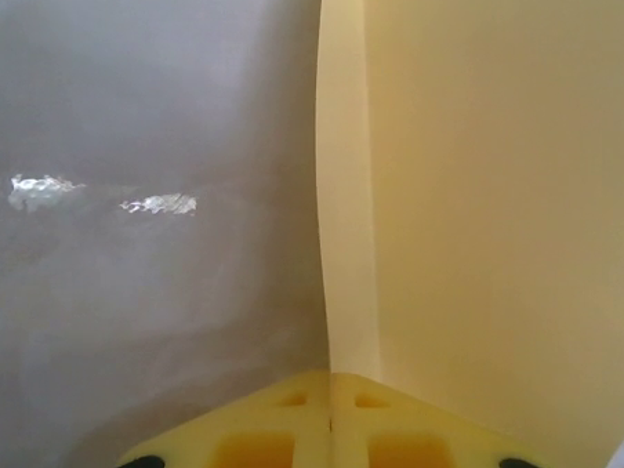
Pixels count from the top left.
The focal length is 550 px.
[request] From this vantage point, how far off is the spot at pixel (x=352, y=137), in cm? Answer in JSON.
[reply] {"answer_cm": 10.9}
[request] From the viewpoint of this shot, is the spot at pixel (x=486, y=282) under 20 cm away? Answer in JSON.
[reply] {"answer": true}
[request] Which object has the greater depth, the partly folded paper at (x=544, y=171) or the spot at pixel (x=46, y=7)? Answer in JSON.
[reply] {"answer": "partly folded paper at (x=544, y=171)"}
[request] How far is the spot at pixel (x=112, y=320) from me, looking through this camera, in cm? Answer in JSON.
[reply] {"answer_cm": 8.6}
